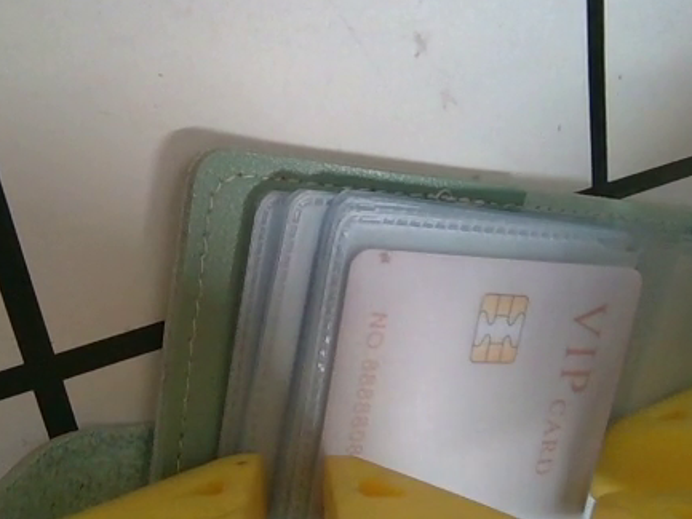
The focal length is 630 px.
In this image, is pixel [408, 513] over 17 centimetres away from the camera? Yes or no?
no
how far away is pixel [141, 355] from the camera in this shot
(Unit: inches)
3.4 inches from the camera.
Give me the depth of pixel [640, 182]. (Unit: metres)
Somewhere near 0.125 metres.
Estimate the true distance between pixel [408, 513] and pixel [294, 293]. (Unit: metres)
They're about 0.032 metres apart.
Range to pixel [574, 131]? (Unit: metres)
Around 0.115 metres.
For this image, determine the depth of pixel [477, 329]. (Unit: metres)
About 0.099 metres from the camera.
